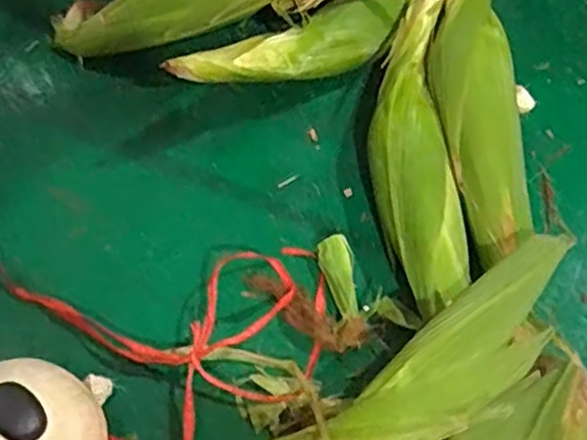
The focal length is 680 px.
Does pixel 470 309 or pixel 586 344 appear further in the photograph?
pixel 586 344

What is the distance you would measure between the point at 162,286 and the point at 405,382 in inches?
8.50

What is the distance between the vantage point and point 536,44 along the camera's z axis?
64.2cm

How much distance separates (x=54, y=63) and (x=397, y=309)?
0.401 meters

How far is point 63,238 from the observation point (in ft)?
1.877

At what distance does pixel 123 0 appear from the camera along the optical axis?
1.992 feet

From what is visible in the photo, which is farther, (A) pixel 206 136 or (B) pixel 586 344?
(A) pixel 206 136

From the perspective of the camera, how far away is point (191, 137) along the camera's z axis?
612 mm

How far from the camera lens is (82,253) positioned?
0.565 meters

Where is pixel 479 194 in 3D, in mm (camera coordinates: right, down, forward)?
(144, -20, 529)

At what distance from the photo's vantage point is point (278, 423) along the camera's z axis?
50.1 centimetres

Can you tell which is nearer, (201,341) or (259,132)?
(201,341)

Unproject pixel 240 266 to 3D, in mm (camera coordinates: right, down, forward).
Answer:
(-43, 38, 551)

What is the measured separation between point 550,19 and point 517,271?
299 millimetres

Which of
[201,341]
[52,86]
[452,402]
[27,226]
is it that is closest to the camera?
[452,402]

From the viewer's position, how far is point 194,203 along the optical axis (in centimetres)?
58.3

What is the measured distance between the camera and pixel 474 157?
0.532 metres

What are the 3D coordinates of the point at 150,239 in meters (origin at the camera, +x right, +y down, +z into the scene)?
(-0.119, 0.016, 0.569)

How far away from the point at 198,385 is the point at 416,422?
17.1 cm

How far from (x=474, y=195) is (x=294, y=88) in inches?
7.92

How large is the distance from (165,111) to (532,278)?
1.136 feet

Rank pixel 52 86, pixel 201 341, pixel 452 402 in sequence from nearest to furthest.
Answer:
pixel 452 402 → pixel 201 341 → pixel 52 86

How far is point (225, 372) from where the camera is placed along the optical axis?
52.1 cm
